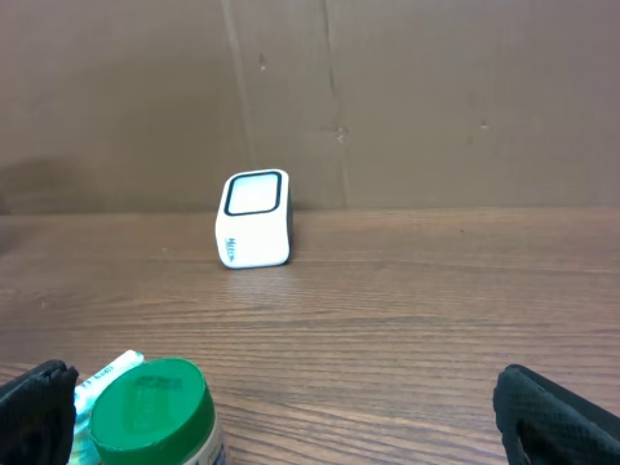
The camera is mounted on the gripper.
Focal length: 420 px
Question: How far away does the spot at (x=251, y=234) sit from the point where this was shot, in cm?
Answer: 50.4 centimeters

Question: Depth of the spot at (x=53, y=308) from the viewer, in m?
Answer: 0.497 meters

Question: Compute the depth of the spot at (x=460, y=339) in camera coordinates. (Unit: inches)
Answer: 14.4 inches

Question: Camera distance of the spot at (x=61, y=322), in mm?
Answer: 468 millimeters

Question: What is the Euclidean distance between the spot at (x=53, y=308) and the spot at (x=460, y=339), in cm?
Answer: 46.1 centimeters

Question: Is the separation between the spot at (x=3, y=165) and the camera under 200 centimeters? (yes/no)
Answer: Yes

